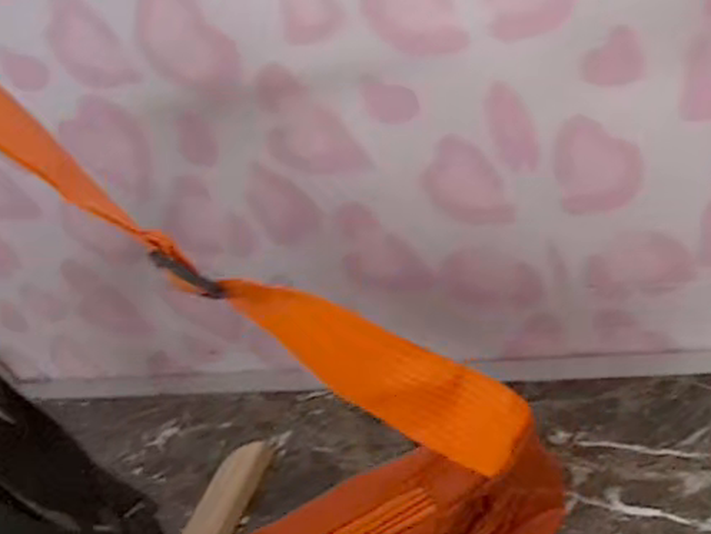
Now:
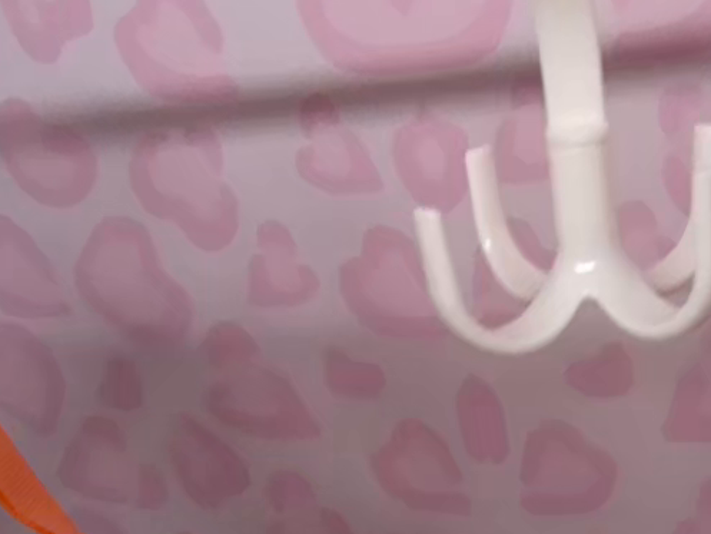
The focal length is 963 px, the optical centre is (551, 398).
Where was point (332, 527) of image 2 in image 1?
[399, 251]
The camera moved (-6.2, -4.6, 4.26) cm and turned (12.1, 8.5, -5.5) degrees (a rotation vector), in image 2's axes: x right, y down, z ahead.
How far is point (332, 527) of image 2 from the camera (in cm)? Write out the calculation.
In image 1: (399, 251)
Lens distortion: small, but non-square pixels can throw off triangulation
Depth ~ 61.1 cm
